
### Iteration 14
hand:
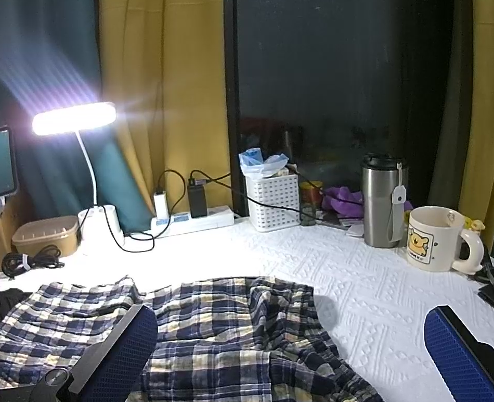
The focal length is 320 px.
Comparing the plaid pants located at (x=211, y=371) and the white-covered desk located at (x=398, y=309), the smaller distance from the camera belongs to the plaid pants.
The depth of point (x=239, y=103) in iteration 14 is 26.8 in.
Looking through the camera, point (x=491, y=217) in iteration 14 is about 26.2 in away.

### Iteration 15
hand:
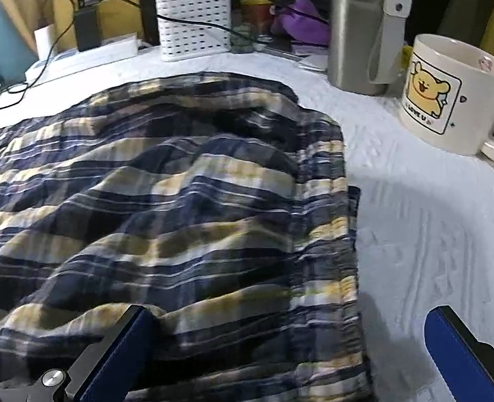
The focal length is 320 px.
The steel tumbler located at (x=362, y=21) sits 9.8 in from the camera.
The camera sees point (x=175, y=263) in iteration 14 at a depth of 22.5 in.
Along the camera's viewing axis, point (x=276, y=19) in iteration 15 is 16.5 in out.
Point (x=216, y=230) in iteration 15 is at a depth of 5.1 in.
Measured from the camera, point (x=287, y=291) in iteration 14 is 16.2 in away.
